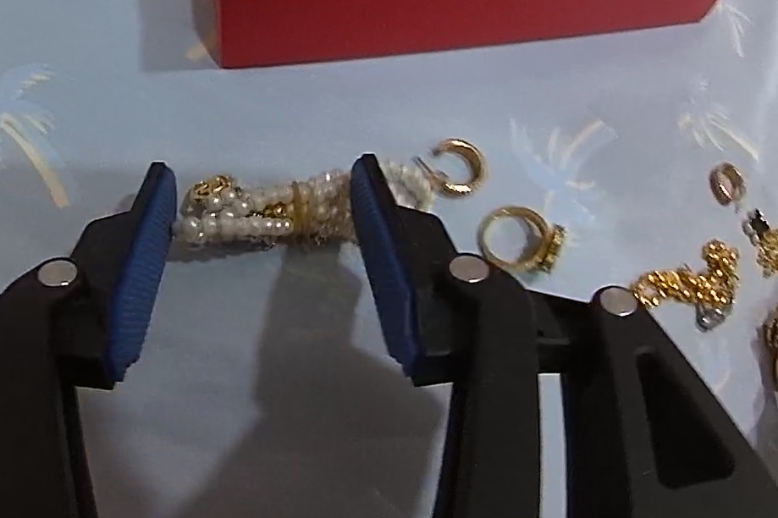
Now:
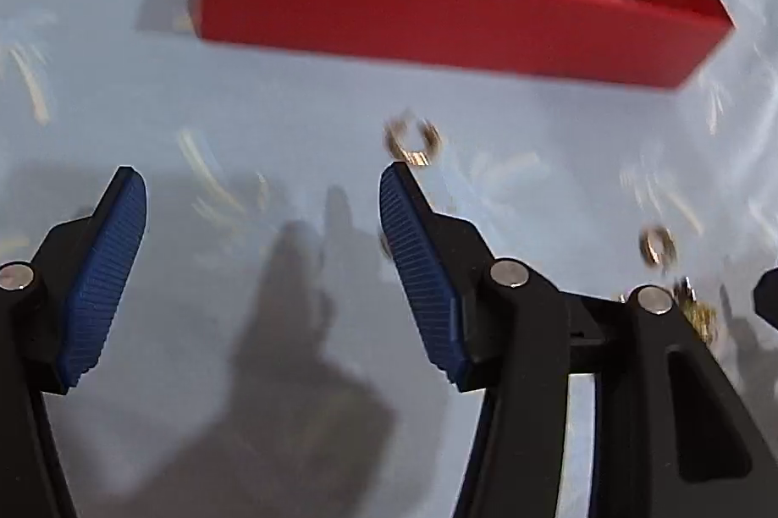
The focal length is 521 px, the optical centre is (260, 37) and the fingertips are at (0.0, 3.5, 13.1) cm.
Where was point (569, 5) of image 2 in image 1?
out of view
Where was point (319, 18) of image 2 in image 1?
[355, 17]
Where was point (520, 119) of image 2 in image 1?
[570, 85]
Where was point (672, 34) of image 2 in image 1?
out of view
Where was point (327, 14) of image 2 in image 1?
[363, 12]
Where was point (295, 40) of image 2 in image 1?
[328, 47]
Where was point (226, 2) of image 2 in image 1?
[247, 18]
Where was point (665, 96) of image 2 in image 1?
[692, 28]
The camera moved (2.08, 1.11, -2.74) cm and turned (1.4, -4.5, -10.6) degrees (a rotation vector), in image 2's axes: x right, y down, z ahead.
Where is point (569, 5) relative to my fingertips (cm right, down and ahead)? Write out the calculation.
Same point in image 1: out of view, so can't triangulate
Depth by eye: about 16.3 cm
Right of the camera: about 11.1 cm
Down from the camera: about -1.1 cm
Offset = (right, down, depth) - fingertips = (11.1, -1.1, 16.3) - (0.0, 3.5, 13.1) = (11.1, -4.6, 3.2) cm
Would the fingertips close on that exact spot? no
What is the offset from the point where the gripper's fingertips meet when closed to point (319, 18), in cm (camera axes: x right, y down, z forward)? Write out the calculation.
Same point in image 1: (355, 17)
Lens distortion: small
Corrected for the turn = (355, 17) rotated by (-1.4, 4.5, 10.6) degrees = (399, 51)
Disparity in x = 399 - 319 = 80 px
Pixels from centre = 399 - 260 = 139 px
Depth = (focal length * move right - pixels from centre * move ahead) / disparity = (521 * 2.08 - 139 * (-2.74)) / 80 = (1083.68 - (-380.86)) / 80 = 1464.54 / 80 = 18.3 cm
Right of the camera = (x - centre x) * depth / focal length = (319 - 260) * 18.3 / 521 = 2.1 cm
Down from the camera = (y - centre y) * depth / focal length = (18 - 37) * 18.3 / 521 = -0.7 cm
Offset = (right, down, depth) - fingertips = (2.1, -0.7, 18.3) - (0.0, 3.5, 13.1) = (2.1, -4.2, 5.2) cm
Would the fingertips close on that exact spot? no
